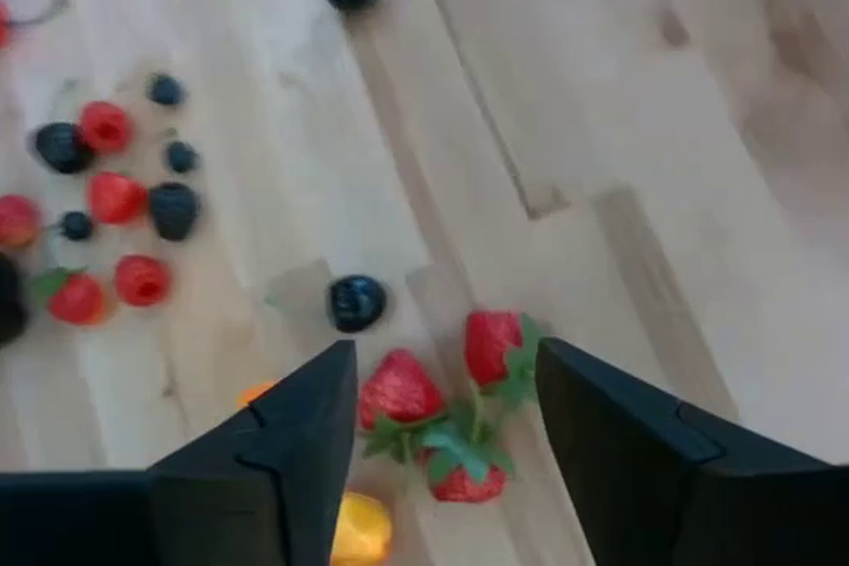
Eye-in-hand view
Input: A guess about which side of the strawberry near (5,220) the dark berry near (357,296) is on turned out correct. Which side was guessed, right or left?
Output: Right
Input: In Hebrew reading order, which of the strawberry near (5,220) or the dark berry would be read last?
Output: The strawberry
